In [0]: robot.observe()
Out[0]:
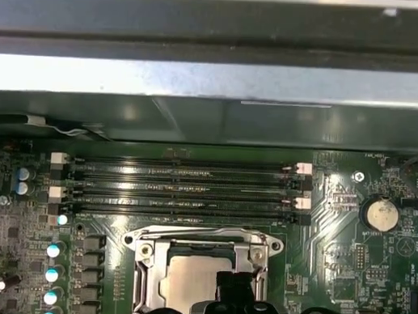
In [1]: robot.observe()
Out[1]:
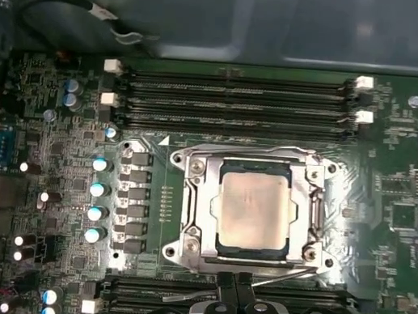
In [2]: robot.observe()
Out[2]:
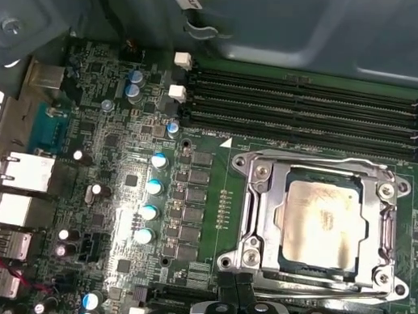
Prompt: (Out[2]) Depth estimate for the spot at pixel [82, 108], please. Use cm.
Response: 19.0cm.

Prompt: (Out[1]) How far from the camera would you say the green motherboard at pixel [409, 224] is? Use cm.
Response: 19.0cm.

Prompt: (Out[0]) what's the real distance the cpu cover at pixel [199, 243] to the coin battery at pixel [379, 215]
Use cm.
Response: 11.4cm.

